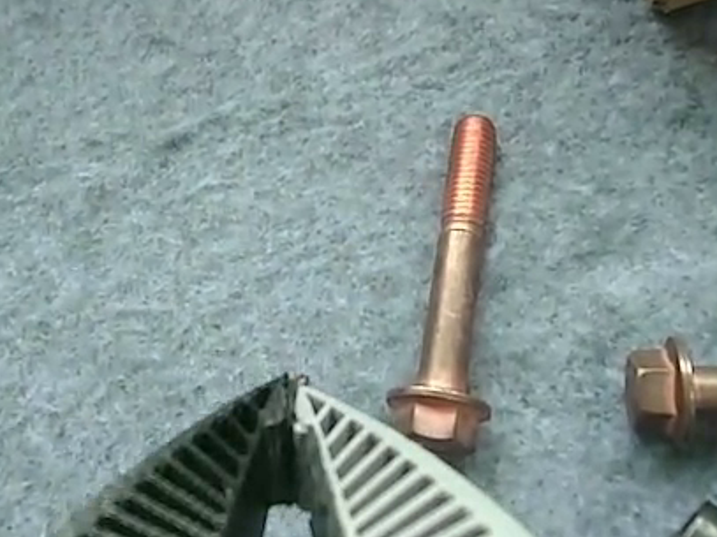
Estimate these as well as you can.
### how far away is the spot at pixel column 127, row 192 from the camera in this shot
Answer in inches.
8 inches.

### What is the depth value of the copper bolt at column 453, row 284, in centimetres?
16 centimetres.

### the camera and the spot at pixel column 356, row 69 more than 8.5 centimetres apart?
Yes.

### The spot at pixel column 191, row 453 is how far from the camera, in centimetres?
10 centimetres.

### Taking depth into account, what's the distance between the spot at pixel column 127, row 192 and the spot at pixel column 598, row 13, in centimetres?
12 centimetres.

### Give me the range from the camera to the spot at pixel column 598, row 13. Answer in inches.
7 inches.

